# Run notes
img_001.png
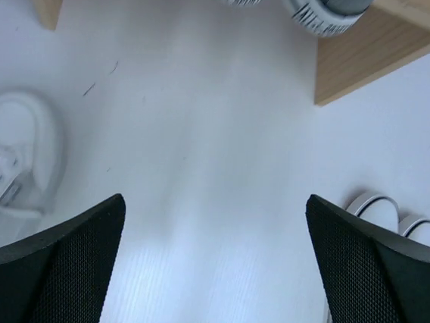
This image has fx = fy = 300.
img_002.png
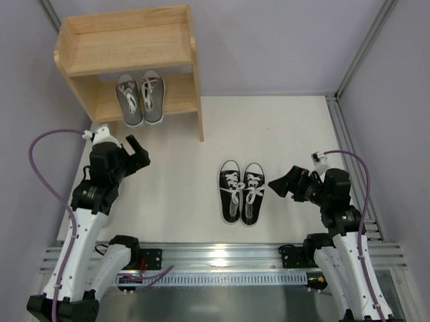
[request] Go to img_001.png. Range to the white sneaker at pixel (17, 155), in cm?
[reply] Around 28.5 cm
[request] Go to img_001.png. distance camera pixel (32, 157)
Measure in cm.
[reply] Around 29.3 cm
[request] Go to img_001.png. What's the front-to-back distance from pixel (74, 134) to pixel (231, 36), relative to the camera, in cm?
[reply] Around 8.8 cm
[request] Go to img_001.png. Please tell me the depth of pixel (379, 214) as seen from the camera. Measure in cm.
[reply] Around 42.2 cm
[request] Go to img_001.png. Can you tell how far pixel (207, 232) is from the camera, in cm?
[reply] Around 38.1 cm
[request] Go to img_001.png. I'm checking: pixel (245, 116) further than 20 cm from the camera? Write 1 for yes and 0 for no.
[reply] 1
